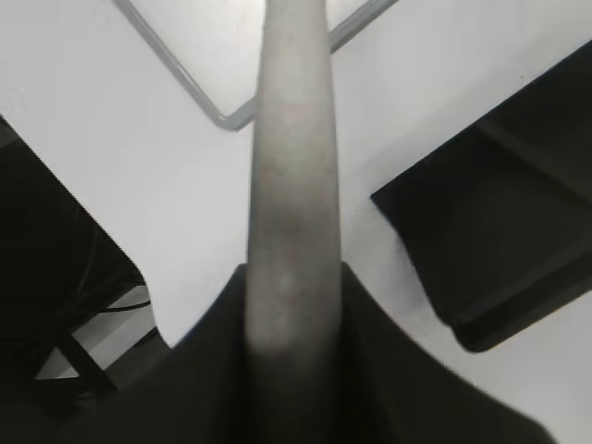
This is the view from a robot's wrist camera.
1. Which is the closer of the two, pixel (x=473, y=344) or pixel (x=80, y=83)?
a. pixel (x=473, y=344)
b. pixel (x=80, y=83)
a
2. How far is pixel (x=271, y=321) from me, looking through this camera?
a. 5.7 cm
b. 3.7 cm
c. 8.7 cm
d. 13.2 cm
c
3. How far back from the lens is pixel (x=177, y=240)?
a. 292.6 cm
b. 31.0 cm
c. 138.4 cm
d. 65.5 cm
b
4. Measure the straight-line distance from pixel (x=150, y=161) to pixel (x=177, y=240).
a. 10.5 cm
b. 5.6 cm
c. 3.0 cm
b
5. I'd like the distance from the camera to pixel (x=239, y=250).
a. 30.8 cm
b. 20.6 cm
a
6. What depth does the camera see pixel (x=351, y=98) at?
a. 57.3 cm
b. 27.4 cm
b
